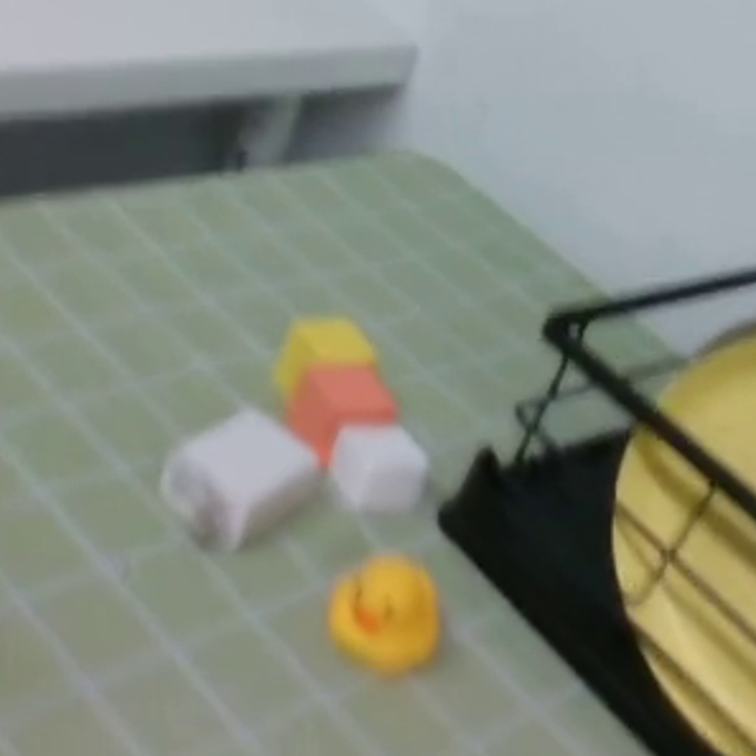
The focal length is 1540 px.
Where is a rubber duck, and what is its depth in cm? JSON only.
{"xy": [383, 607], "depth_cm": 61.7}
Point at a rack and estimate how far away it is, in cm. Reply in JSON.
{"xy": [530, 518], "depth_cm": 69.2}
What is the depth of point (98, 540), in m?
0.627
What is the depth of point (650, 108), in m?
0.955
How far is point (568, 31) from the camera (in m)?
0.991
